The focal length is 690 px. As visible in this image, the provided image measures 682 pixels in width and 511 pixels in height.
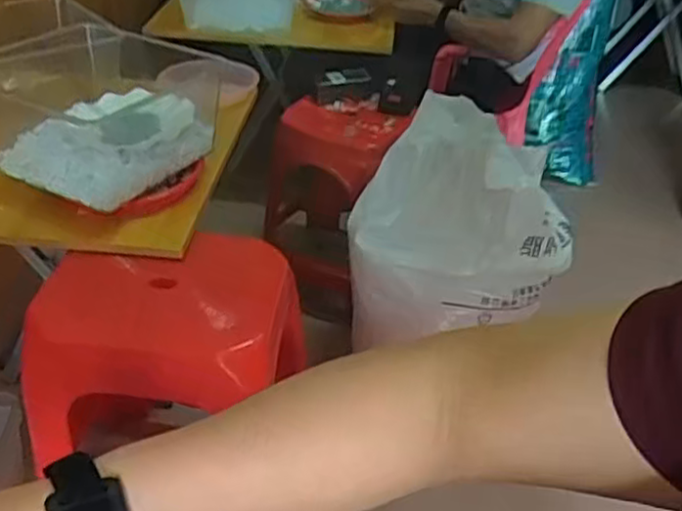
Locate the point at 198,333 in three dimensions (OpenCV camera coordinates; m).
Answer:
(-0.189, 0.104, 0.901)

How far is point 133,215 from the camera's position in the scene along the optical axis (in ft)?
3.415

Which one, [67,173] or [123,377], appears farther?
[67,173]

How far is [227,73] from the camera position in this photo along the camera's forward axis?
1405 millimetres

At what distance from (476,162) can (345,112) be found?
622 mm

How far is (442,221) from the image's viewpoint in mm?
1090

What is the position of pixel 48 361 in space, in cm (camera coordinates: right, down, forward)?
(-37.0, 13.5, 85.6)

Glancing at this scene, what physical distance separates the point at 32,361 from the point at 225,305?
258mm

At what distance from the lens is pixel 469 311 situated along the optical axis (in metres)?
1.173

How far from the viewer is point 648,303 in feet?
0.950

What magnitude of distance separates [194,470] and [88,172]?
76.1 cm

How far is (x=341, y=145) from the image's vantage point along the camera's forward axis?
58.27 inches

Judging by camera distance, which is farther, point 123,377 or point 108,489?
point 123,377

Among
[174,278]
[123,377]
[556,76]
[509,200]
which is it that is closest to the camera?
[123,377]

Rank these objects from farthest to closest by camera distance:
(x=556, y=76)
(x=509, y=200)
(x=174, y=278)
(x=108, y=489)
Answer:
(x=556, y=76), (x=509, y=200), (x=174, y=278), (x=108, y=489)

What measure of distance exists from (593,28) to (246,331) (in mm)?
1537

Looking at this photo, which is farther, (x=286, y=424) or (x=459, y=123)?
(x=459, y=123)

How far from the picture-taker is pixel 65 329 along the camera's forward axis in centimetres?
85.1

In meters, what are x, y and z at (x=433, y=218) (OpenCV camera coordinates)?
(0.144, -0.055, 1.094)

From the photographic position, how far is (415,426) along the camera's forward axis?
0.347m

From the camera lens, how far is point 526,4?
5.501ft

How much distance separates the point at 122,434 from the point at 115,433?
13mm

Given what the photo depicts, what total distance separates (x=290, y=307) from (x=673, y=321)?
77.4cm
